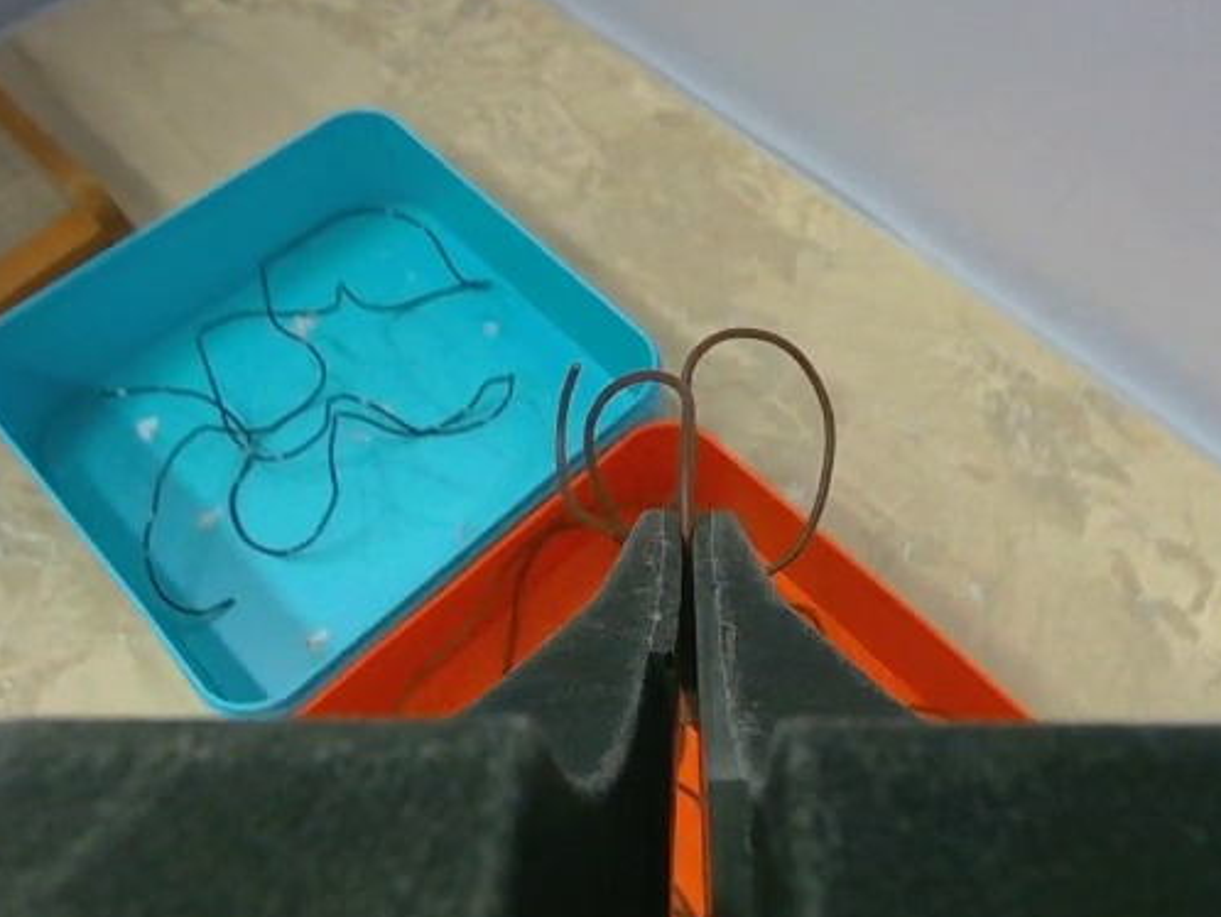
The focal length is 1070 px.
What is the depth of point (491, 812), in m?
0.032
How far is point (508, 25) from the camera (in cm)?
53.2
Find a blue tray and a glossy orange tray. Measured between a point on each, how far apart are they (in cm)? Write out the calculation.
Blue tray: pixel (270, 386), depth ≈ 42.4 cm
Glossy orange tray: pixel (523, 587), depth ≈ 37.4 cm
Gap in the image plane ≈ 13.1 cm
Depth gap = 42.4 - 37.4 = 5.0 cm
Total distance = √(gap in the image plane² + depth gap²) = √(13.1² + 5.0²) = 14.0 cm
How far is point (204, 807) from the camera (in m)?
0.032
